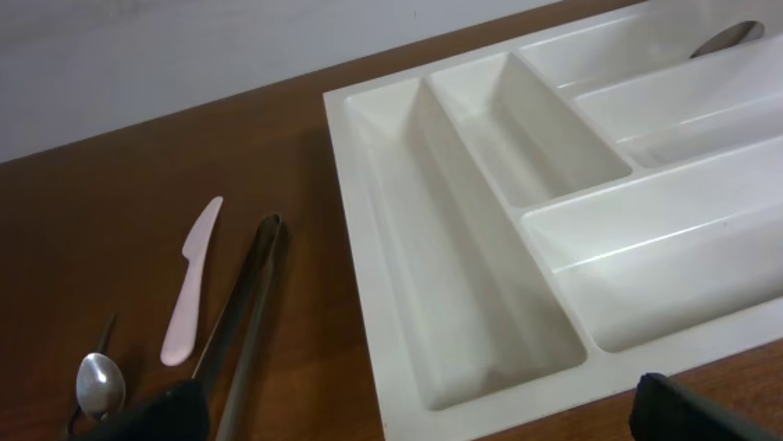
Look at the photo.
Q: Compute the distance between the fingertips and the spoon at 98,379.
A: About 0.255 m
Q: Sideways, where's the white plastic knife at 178,342 compared to the fingertips?
A: Left 0.159 m
